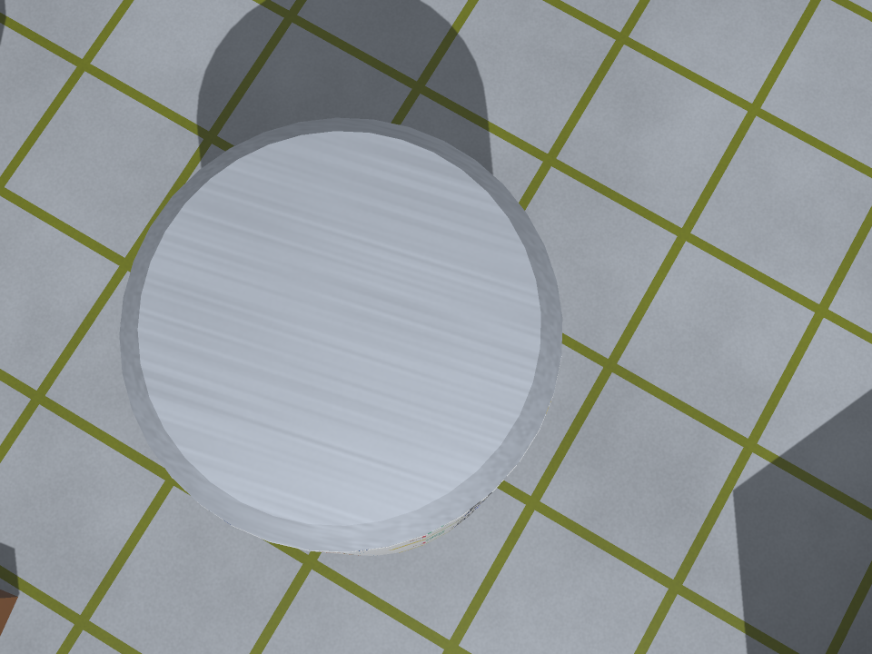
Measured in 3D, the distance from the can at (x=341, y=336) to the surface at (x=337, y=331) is 0.001 m.
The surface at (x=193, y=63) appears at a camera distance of 0.315 m.
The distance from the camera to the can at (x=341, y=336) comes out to 0.188 m.
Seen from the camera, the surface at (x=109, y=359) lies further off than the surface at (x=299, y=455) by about 0.114 m.
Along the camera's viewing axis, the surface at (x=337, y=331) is 0.188 m out.
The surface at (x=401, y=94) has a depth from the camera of 0.314 m.
